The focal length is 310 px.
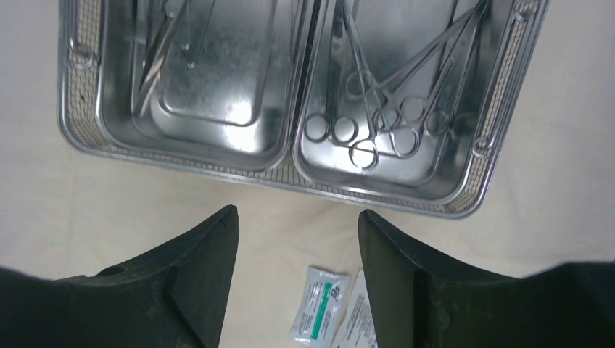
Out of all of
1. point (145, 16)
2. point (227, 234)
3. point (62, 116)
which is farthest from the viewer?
point (145, 16)

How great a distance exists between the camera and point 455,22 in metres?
0.29

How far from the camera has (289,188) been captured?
0.845ft

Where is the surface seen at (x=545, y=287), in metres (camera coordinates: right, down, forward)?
(0.030, 0.014, 0.039)

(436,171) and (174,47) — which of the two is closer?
(174,47)

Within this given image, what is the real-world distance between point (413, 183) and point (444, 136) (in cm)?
5.6

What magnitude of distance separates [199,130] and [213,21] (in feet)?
0.33

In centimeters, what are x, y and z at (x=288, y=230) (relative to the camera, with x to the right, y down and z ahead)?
(-1.6, 5.6, 33.1)

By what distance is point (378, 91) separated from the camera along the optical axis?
0.994 feet

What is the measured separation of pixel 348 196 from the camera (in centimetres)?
26.2

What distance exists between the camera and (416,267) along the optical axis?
3.05 inches

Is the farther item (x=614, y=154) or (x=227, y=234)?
(x=614, y=154)

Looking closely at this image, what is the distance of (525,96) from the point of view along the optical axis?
1.046 ft

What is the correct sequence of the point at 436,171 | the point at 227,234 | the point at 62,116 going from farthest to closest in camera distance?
the point at 436,171
the point at 62,116
the point at 227,234

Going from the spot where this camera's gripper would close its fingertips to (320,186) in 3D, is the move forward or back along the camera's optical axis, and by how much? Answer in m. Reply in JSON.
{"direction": "forward", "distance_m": 0.114}

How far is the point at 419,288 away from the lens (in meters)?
0.07

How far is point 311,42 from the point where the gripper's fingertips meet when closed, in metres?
0.17

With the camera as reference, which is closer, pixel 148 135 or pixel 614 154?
pixel 148 135

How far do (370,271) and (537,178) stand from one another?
0.32 meters

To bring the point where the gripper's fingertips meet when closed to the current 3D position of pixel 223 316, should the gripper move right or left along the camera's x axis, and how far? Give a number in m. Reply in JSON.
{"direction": "left", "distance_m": 0.028}

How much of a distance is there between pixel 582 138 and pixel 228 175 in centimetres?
36.7

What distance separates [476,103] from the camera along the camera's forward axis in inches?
10.96

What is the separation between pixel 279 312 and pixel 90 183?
0.24 meters

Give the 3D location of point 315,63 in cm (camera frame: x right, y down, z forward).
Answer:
(1.1, -10.0, 27.5)

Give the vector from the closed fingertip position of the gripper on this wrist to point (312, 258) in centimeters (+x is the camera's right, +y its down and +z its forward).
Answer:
(1.2, 6.9, 19.0)

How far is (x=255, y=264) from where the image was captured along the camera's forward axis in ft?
1.11

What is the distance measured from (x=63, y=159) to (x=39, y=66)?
87 millimetres
